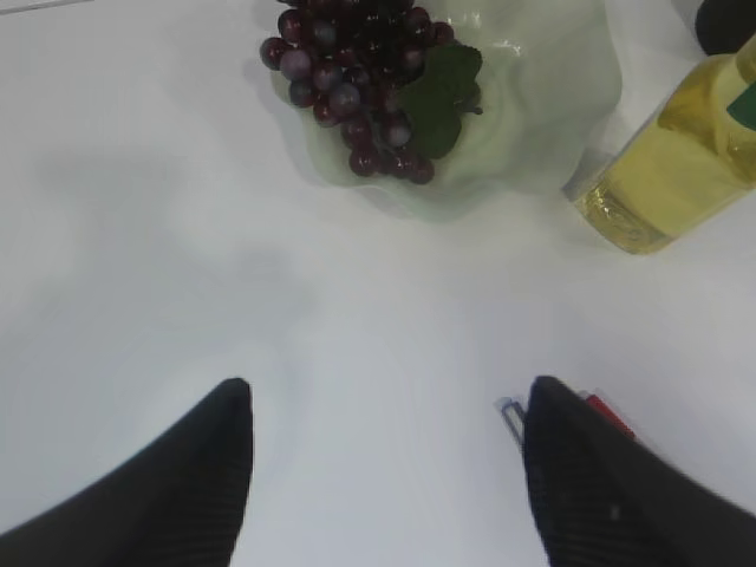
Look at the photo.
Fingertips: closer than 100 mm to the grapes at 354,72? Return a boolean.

false

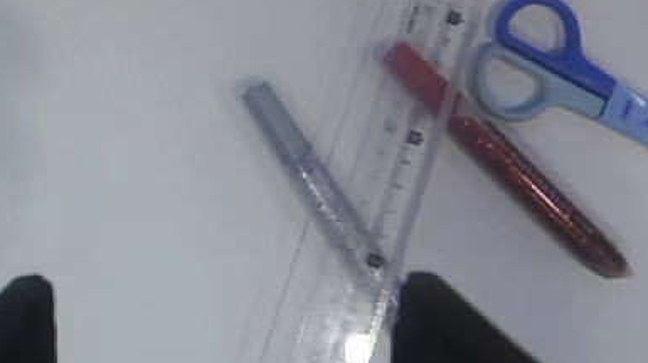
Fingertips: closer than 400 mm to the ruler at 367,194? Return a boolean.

true

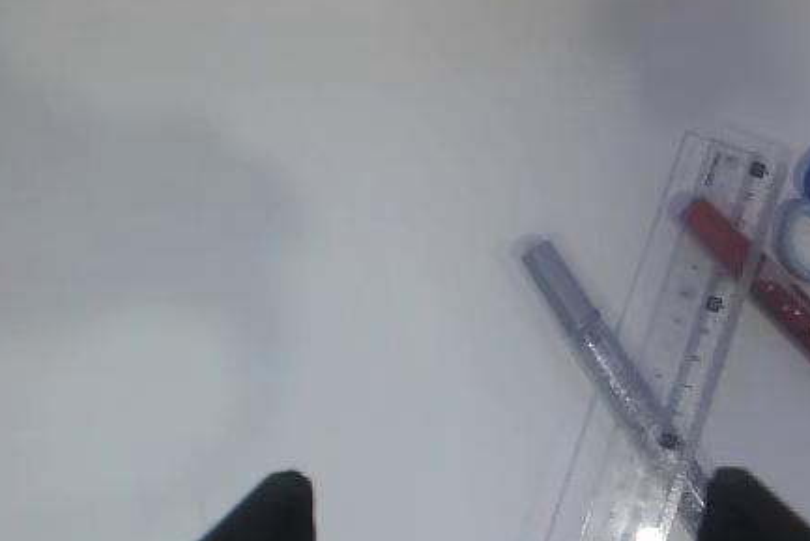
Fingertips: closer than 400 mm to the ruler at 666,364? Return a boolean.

true

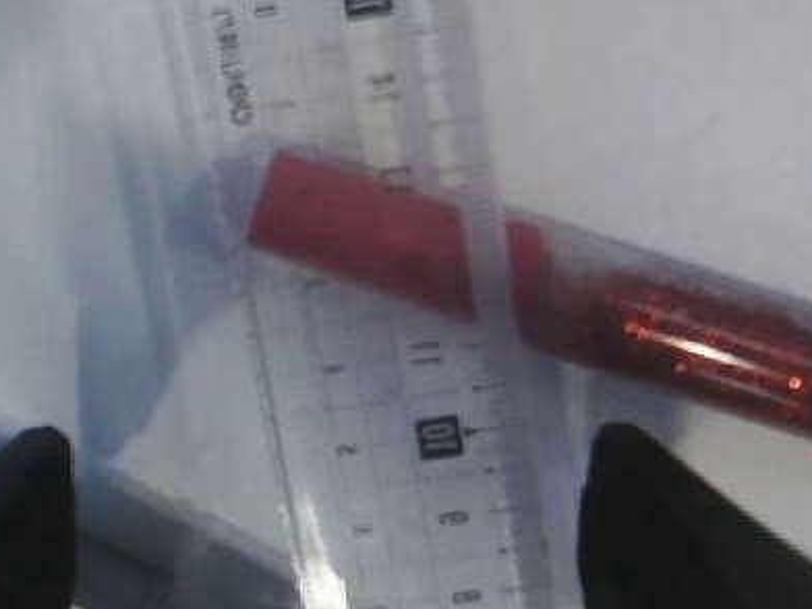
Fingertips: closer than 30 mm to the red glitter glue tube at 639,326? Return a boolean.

false

